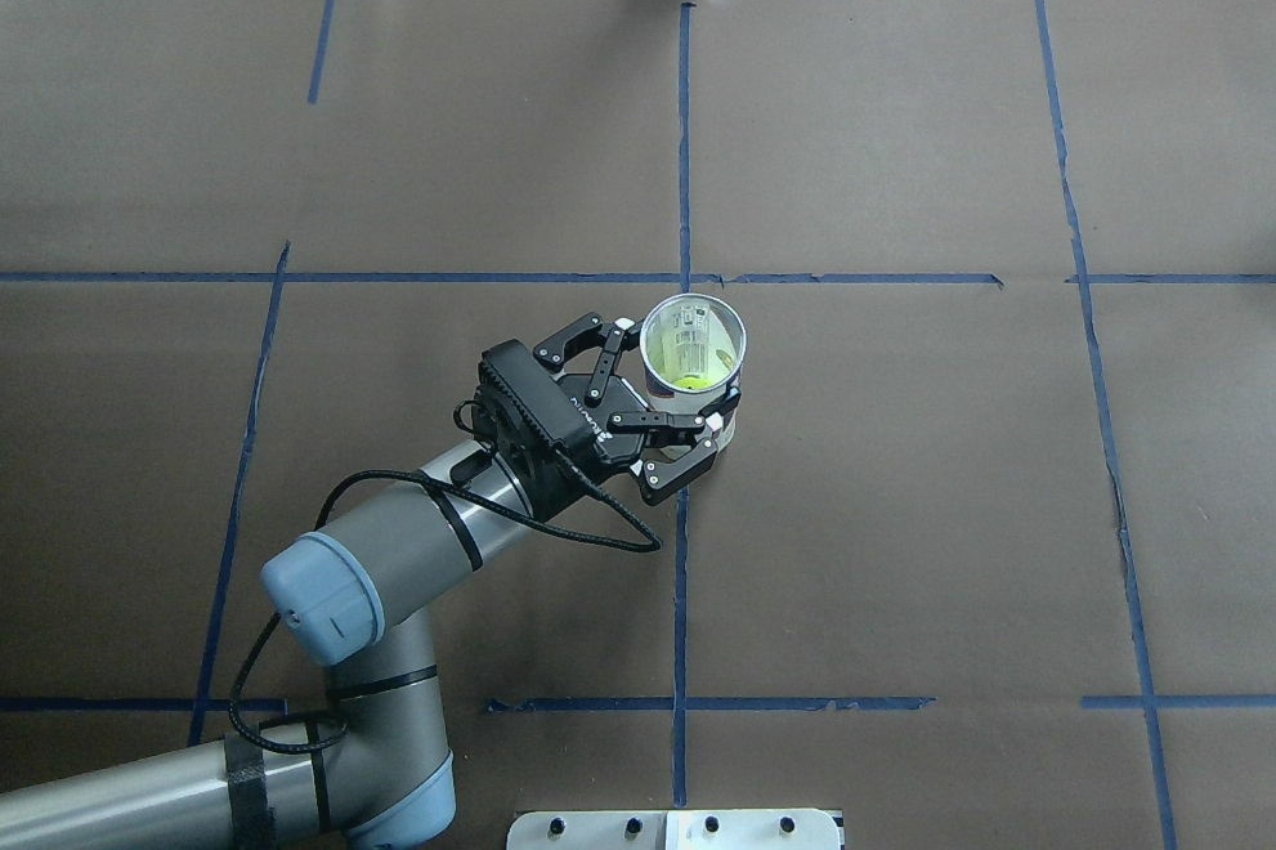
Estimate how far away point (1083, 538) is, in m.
0.808
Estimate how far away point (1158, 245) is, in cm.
91.4
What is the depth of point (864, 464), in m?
0.828
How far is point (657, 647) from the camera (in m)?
0.769
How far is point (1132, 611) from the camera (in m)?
0.787
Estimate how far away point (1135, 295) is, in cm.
89.5
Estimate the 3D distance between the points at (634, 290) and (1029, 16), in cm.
56.1
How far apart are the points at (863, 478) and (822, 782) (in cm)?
26.0
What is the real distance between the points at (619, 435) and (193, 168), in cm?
62.4
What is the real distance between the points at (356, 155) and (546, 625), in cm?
52.8
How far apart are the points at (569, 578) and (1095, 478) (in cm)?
48.6
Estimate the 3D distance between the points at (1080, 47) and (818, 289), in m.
0.427
